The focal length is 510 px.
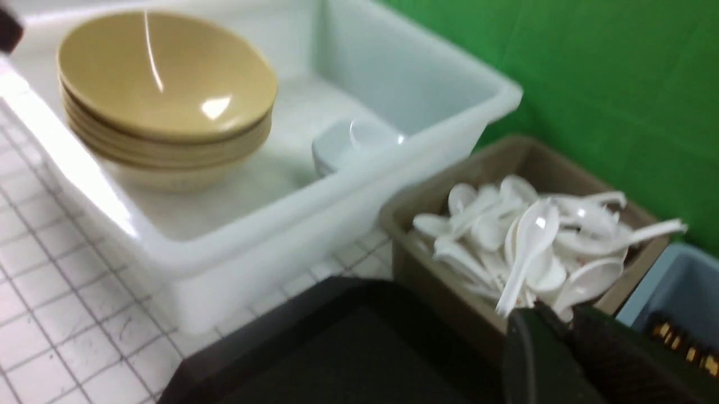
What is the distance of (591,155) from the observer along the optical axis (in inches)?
25.82

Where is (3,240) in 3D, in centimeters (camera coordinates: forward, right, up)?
(52.1, -37.4, -3.0)

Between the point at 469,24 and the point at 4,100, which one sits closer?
the point at 4,100

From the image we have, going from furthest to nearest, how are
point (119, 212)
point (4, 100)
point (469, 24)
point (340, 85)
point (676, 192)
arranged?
point (340, 85) → point (469, 24) → point (676, 192) → point (4, 100) → point (119, 212)

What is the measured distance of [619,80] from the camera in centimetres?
59.7

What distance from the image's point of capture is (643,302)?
50.9 centimetres

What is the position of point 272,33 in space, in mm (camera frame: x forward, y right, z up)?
(790, -151, 276)

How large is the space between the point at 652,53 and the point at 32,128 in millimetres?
620

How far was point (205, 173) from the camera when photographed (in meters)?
0.529

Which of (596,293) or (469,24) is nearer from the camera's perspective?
(596,293)

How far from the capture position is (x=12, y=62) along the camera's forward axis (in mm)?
550

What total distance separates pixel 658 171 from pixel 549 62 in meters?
0.187

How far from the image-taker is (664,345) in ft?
1.908

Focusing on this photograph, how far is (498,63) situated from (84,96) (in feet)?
1.656

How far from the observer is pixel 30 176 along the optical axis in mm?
592

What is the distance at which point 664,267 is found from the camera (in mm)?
556

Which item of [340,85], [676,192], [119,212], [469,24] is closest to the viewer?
[119,212]

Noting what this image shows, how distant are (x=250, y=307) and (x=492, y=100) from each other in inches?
15.10

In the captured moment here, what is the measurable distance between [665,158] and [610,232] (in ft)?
0.358

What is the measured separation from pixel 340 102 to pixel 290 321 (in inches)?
17.77

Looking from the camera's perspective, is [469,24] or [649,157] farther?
[469,24]

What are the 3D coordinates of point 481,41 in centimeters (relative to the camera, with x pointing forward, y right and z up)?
(70.7, 15.4, 23.6)

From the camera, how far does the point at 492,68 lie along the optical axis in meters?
0.709
